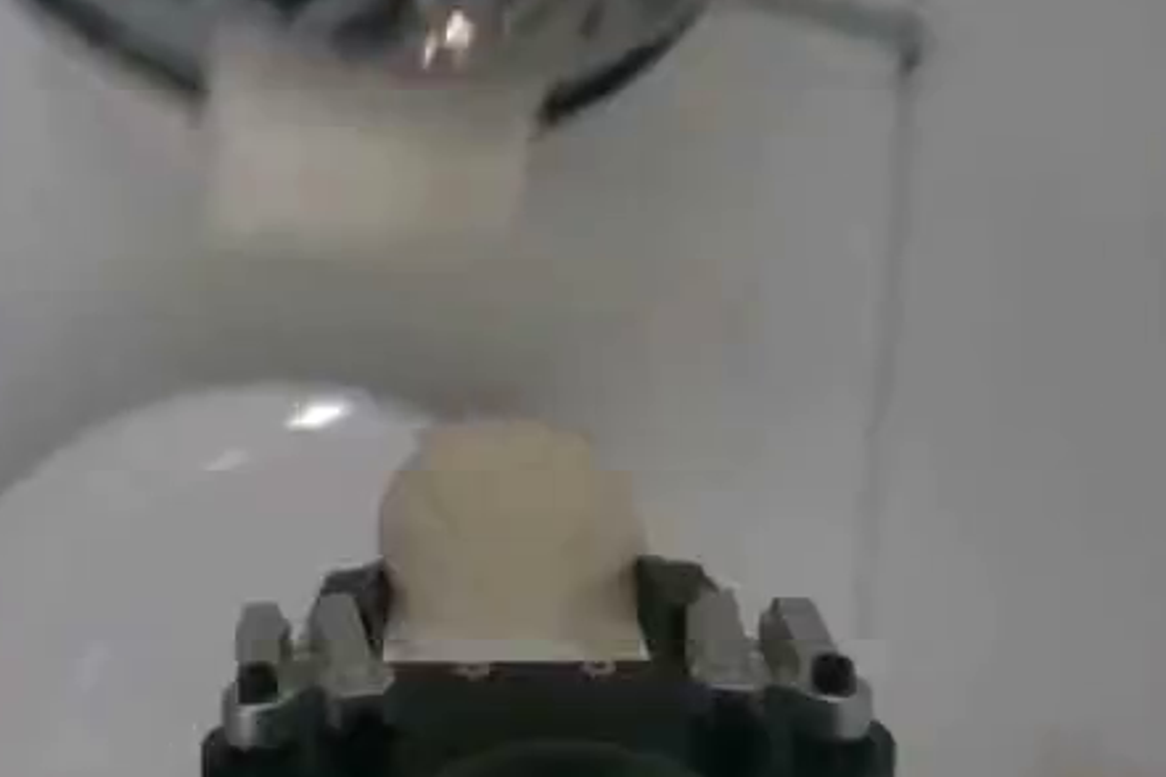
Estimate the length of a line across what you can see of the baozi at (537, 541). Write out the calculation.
True span ≈ 6.1 cm
Edges: (379, 541), (643, 541)
Span in pixels = 643 - 379 = 264 px
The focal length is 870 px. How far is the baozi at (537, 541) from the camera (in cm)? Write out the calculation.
Distance from the camera = focal length * true span / span in pixels = 870 * 6.1 / 264 = 20.1 cm
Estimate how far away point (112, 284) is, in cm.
38.7
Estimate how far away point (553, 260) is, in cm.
43.8
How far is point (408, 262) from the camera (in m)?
0.420
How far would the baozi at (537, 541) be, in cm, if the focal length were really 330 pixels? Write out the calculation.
Distance from the camera = focal length * true span / span in pixels = 330 * 6.1 / 264 = 7.6 cm
